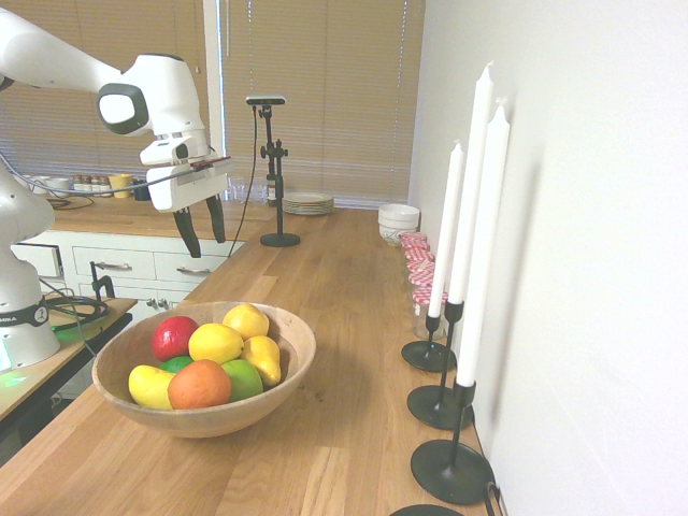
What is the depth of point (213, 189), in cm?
81.7
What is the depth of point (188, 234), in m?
0.76
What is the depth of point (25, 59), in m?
0.74
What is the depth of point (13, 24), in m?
0.73
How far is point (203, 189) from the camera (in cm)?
78.6
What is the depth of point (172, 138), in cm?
71.8
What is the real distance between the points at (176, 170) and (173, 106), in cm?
10.6
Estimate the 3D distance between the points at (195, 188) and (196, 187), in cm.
0.4
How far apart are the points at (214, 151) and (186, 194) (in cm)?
15.6
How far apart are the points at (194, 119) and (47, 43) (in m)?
0.31
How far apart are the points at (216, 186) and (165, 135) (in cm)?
14.0
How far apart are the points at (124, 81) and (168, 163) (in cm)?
16.5
